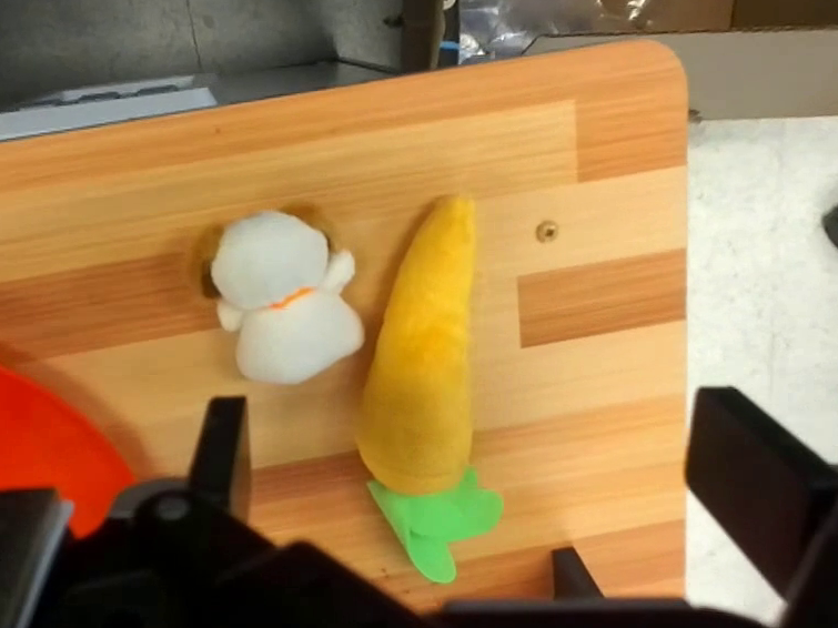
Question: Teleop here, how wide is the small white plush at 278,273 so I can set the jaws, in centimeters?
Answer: It measures about 4.5 centimeters.

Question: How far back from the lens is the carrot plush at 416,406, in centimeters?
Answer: Around 29.0 centimeters.

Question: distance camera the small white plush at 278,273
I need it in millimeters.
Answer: 260 millimeters.

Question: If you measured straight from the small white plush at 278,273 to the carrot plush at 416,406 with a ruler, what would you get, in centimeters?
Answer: Somewhere around 7.2 centimeters.

